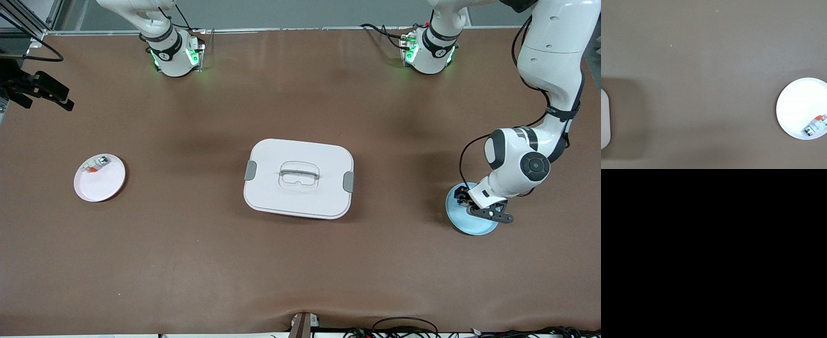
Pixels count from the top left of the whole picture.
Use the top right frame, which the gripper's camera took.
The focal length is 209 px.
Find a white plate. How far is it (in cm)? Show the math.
Location: (795, 101)
Edge pixels: (807, 78), (807, 139)
Size in pixels = 139 − 78 = 61 px
Physical size ≈ 18.4 cm
Distance from the camera = focal length × physical size / size in pixels = 209 × 18.4 / 61 = 63.0 cm
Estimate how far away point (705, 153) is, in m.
0.653
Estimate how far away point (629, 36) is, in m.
0.612
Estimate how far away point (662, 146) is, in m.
0.653
